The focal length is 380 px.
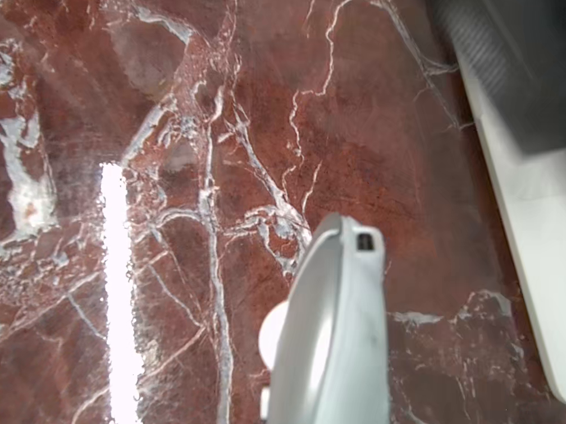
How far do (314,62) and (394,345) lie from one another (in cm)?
13.3

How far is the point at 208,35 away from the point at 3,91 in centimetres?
9.5

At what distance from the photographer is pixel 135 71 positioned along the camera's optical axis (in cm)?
19.0

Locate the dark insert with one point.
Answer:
(363, 242)

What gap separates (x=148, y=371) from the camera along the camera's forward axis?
153mm

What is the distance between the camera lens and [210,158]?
179 mm

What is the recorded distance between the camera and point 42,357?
0.506 ft

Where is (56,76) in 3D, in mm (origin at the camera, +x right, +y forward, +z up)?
(-104, 189, 58)

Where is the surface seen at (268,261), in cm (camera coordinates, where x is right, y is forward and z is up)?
(-0.6, 16.6, -2.0)

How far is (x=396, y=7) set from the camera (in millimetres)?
206

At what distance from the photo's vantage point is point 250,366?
154mm

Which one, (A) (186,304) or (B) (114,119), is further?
(B) (114,119)

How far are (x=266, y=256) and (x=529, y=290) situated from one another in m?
0.12

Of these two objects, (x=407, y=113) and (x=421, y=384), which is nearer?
(x=421, y=384)

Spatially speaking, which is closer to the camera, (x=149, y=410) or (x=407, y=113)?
(x=149, y=410)

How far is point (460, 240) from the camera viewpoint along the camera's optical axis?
0.17 metres

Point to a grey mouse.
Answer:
(329, 393)

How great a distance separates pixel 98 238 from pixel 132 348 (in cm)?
4.6

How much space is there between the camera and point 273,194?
175 millimetres
